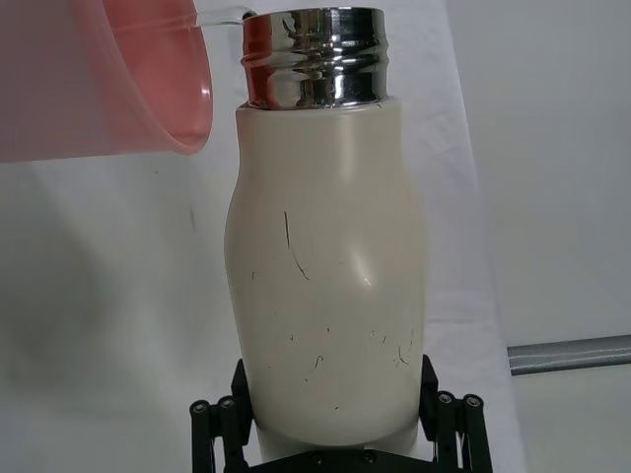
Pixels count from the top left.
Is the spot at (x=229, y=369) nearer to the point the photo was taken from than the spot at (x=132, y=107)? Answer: no
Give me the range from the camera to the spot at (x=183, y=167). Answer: Its depth is about 30.4 centimeters.
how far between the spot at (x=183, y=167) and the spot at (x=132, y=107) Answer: About 22.3 centimeters apart.
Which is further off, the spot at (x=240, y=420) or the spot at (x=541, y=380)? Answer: My answer is the spot at (x=541, y=380).
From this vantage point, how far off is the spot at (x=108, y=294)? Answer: 19.9 centimeters from the camera.
